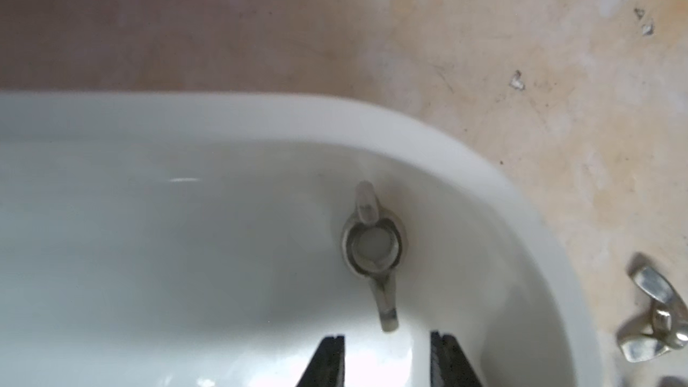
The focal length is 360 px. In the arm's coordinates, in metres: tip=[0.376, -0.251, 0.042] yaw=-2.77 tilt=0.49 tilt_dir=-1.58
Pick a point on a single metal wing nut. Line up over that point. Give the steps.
Single metal wing nut: pixel (374, 250)
Going straight down, the gripper lands at: (385, 316)
Error right in the image ≈ -0.004 m
Error up in the image ≈ 0.021 m
Image right, in the arm's axes = (cos(yaw), sin(yaw)) = (cos(-2.77), sin(-2.77)) = (-0.932, -0.363)
Image up, in the arm's axes = (-sin(yaw), cos(yaw)) = (0.363, -0.932)
Move = error right · image right + error up · image up = -0.004 · (-0.932, -0.363) + 0.021 · (0.363, -0.932) = (0.011, -0.018) m
Target = tip + move = (0.376, -0.251) + (0.011, -0.018) = (0.387, -0.269) m
Distance to move = √(0.011² + (-0.018)²) = 0.021 m
Lined up already (within 0.02 m)? 0.021 ≥ 0.02, so no
